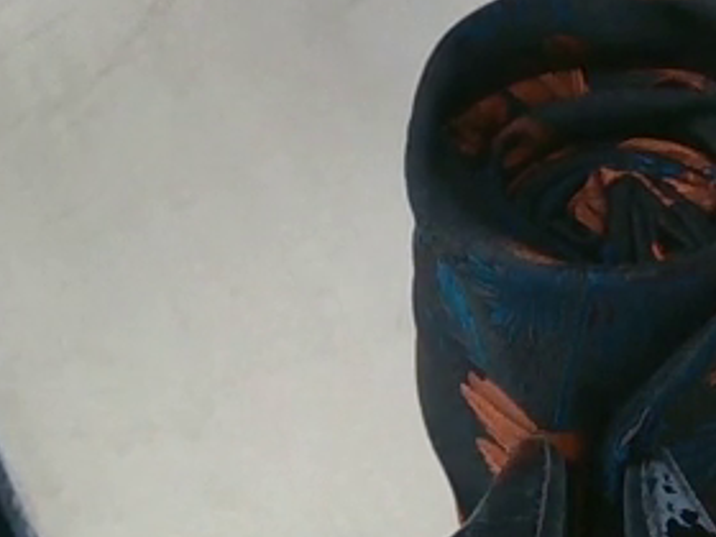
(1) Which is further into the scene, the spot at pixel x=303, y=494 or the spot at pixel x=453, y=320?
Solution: spot at pixel x=303, y=494
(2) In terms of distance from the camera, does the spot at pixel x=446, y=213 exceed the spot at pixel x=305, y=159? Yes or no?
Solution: No
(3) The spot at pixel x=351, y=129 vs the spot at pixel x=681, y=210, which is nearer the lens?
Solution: spot at pixel x=681, y=210
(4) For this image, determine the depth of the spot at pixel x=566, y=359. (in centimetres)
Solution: 13.4
